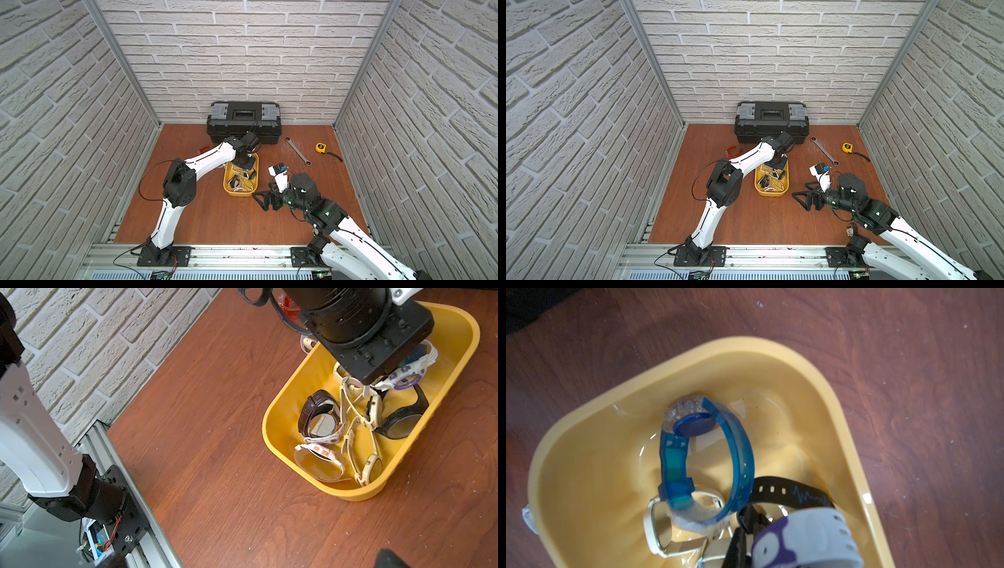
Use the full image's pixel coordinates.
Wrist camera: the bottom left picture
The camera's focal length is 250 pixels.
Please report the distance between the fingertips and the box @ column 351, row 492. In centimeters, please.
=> 17.1 cm.
